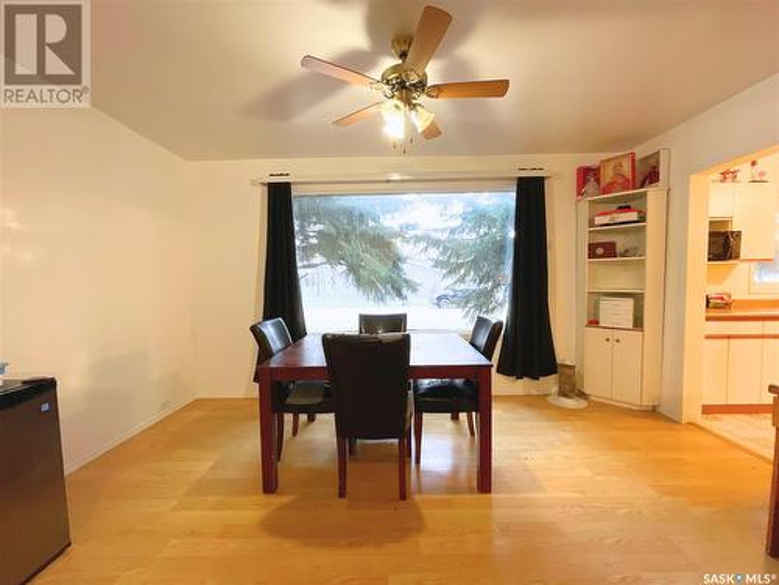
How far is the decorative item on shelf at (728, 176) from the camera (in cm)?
303.9
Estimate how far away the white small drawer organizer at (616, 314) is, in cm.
317.2
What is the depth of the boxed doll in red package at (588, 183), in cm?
337.5
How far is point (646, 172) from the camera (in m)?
3.162
